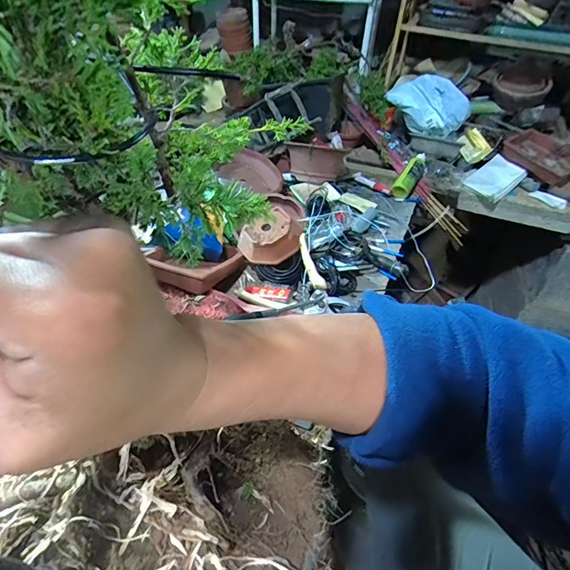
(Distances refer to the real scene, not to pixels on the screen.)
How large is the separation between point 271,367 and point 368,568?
79.0 centimetres

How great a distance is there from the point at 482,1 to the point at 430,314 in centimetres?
99.7

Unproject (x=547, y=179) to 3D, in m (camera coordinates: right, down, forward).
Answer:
(0.562, -0.225, 0.839)

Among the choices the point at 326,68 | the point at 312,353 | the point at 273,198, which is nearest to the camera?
the point at 312,353

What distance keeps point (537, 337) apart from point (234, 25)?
1.55 m

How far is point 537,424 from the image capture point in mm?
218

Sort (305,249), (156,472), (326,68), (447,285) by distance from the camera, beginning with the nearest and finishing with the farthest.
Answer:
(156,472) < (305,249) < (326,68) < (447,285)

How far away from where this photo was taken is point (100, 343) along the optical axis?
0.12 metres

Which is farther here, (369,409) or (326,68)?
(326,68)

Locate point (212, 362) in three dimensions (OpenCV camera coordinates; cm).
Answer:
(-3.4, 3.6, 18.1)

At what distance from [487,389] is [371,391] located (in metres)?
0.07

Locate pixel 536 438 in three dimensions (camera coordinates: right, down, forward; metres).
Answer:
(0.140, 0.086, 0.218)

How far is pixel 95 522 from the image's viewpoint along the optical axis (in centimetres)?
22.0

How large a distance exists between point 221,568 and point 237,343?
0.14 metres

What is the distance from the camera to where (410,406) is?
23.7 cm

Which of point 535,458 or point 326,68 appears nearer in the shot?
point 535,458

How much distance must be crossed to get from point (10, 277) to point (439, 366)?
0.716ft

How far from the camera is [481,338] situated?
0.828 ft

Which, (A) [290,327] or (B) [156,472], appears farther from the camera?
(B) [156,472]

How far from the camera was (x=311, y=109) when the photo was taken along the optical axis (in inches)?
33.97

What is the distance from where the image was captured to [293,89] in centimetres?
82.0

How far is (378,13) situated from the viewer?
3.803ft

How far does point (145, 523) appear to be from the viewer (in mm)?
229
